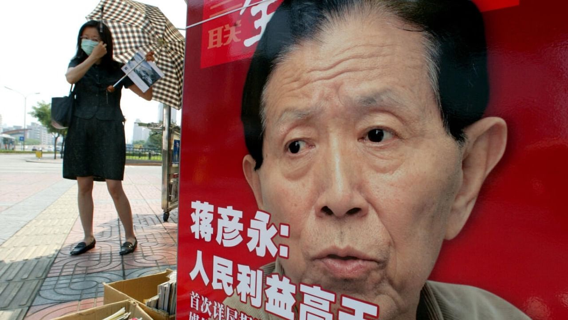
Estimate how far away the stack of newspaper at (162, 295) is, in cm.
200.0
